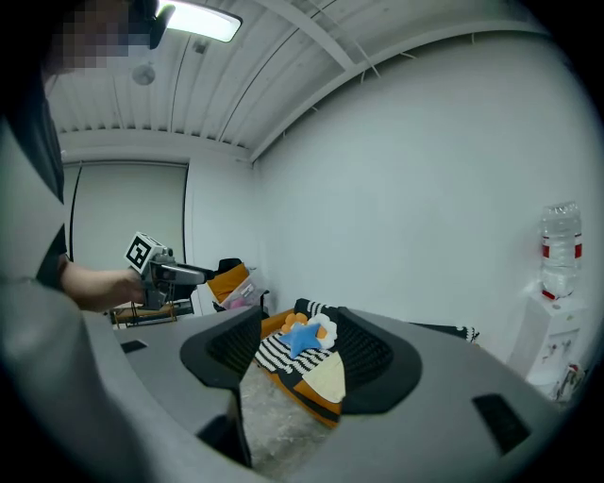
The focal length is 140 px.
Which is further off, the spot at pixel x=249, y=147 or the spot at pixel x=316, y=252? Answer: the spot at pixel x=249, y=147
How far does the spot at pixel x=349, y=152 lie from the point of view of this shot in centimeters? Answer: 109 cm
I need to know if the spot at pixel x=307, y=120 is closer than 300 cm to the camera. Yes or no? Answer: yes
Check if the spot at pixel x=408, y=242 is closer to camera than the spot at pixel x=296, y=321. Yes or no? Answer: yes
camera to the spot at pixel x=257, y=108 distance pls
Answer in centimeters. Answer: 135 cm
